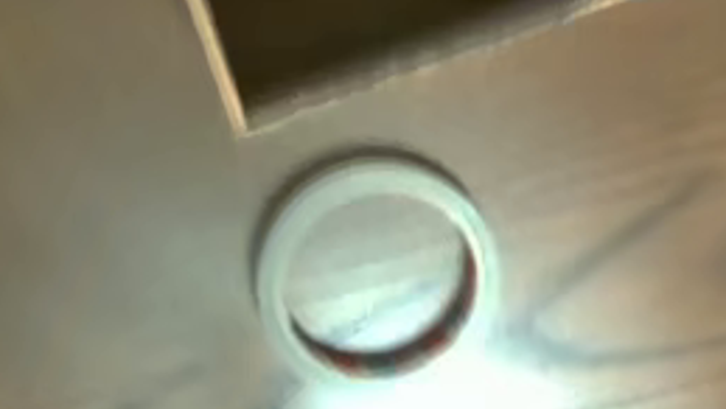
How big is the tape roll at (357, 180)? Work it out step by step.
Actual size ≈ 9.6 cm
Edges: (256, 271), (497, 271)
Apparent size = 497 - 256 = 241 px
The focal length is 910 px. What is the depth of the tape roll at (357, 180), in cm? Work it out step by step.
Distance from the camera = focal length * actual size / apparent size = 910 * 9.6 / 241 = 36.2 cm
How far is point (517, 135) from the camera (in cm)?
35.7
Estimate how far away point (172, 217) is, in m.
0.35
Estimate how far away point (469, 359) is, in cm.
37.3
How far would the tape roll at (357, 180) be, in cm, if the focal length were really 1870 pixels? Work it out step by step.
Distance from the camera = focal length * actual size / apparent size = 1870 * 9.6 / 241 = 74.5 cm
